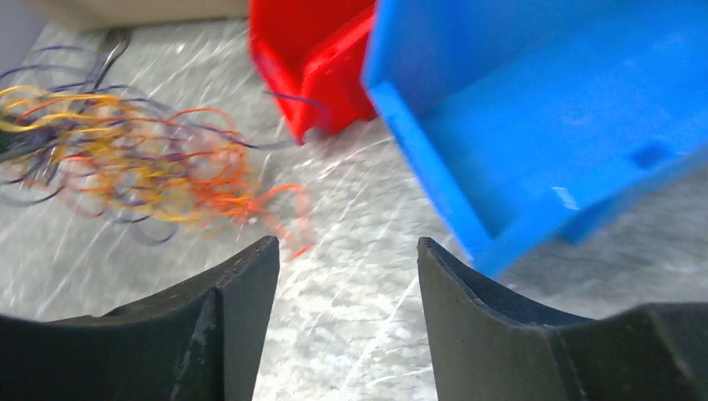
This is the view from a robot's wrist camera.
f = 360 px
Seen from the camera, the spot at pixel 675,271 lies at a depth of 7.7 inches.
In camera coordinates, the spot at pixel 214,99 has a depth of 14.6 inches.
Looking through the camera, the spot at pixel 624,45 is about 9.7 inches away.
